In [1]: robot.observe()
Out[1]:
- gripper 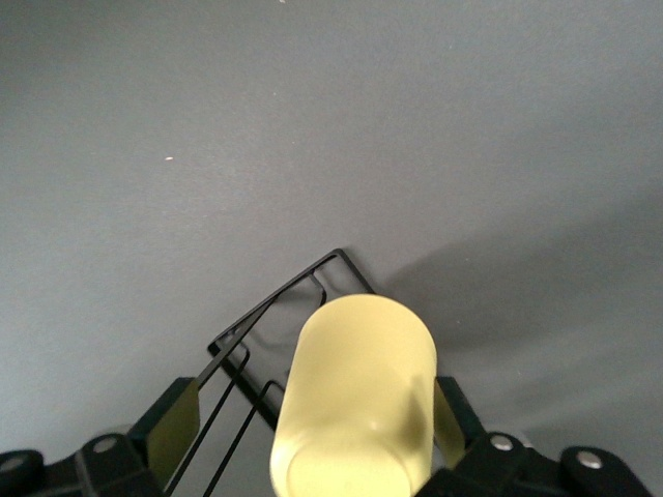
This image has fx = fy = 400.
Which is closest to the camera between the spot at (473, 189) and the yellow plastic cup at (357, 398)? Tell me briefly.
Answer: Closer: the yellow plastic cup at (357, 398)
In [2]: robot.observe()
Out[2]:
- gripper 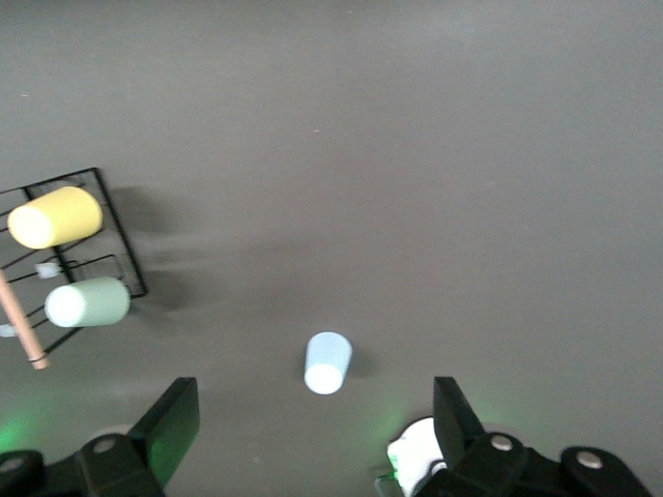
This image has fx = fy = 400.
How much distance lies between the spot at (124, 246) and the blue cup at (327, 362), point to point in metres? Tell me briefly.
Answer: Looks like 0.391m.
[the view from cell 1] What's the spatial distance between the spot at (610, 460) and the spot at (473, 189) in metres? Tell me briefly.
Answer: I'd say 0.178m.
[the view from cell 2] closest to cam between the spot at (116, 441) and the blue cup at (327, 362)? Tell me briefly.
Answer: The closer one is the spot at (116, 441).
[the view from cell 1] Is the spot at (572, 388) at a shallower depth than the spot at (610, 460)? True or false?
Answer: false
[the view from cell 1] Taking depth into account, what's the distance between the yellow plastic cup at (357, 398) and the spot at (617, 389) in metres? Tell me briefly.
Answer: I'd say 0.223m.
